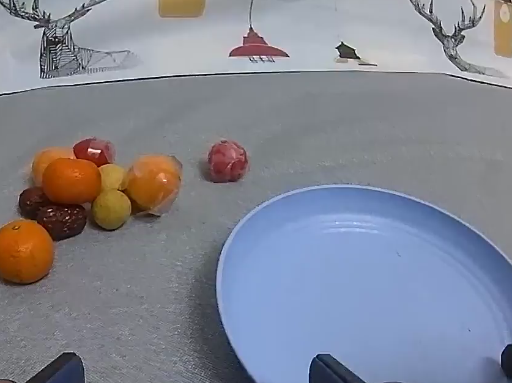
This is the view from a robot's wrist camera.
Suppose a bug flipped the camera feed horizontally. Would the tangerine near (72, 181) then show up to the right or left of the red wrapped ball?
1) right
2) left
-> 1
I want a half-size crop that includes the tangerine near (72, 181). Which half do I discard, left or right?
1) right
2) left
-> 1
